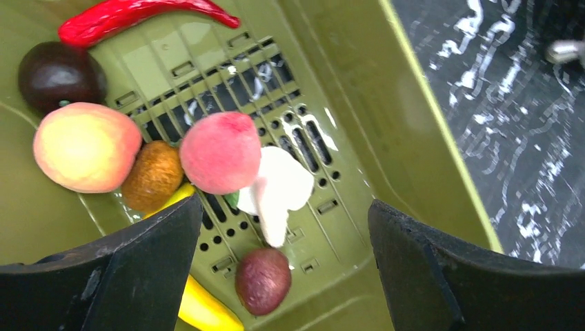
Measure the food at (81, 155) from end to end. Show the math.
True size ~ 6.9 cm
Endpoints: (68, 189), (102, 104)
Apparent size = sqrt((102 - 68)**2 + (189 - 104)**2) = 92 px
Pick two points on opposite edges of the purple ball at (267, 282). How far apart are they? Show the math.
True size ~ 5.1 cm
Endpoints: (235, 282), (291, 282)
Apparent size = 291 - 235 = 56 px
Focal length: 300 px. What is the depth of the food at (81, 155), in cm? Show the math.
Distance = focal length * true size / apparent size = 300 * 6.9 / 92 = 22.5 cm
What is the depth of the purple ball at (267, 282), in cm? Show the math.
Distance = focal length * true size / apparent size = 300 * 5.1 / 56 = 27.3 cm
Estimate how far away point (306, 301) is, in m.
0.313
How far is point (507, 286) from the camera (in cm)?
5.4
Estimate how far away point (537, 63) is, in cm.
34.8
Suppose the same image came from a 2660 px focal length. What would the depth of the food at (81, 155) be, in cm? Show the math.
Distance = focal length * true size / apparent size = 2660 * 6.9 / 92 = 199.5 cm
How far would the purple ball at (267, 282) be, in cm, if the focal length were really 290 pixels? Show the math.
Distance = focal length * true size / apparent size = 290 * 5.1 / 56 = 26.4 cm
